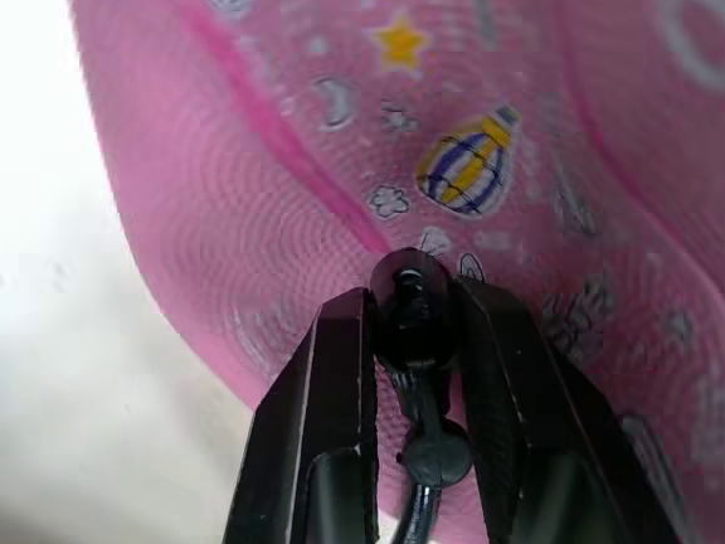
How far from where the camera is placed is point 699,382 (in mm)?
63

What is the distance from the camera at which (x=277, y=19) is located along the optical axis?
0.072 m

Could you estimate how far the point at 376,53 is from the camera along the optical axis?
0.074 meters

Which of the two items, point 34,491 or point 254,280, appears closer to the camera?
point 254,280

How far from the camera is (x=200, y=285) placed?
0.102 m

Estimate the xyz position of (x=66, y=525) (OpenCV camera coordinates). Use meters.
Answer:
(-0.084, 0.072, 0.139)

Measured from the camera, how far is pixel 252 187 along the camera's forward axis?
0.295 feet

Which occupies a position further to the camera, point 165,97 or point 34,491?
point 34,491

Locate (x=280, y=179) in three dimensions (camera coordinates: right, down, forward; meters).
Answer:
(-0.015, -0.017, 0.089)

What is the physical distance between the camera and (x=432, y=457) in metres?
0.090

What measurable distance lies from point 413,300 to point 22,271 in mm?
118

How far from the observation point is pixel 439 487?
0.306 ft

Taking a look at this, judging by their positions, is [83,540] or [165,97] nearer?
[165,97]

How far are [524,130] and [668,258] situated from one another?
2.7 cm

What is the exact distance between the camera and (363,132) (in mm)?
84

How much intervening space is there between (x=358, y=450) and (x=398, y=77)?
55mm

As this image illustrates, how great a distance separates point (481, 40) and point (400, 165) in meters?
0.026

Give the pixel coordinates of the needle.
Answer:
[408,301]
